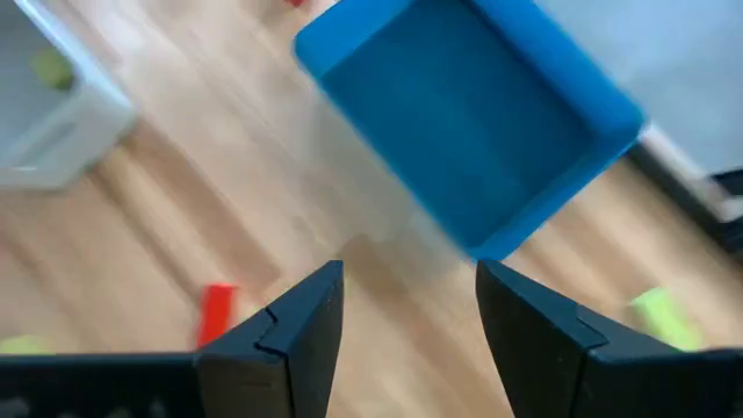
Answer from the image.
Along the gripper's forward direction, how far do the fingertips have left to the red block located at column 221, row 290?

Around 20.6 centimetres to go.

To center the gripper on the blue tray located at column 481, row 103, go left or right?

Right!

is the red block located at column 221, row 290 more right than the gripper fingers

No.

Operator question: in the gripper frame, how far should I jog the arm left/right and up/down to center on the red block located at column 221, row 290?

Shift 15.8 centimetres left and 13.9 centimetres down.

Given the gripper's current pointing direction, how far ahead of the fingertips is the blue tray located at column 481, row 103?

Estimated 29.8 centimetres.

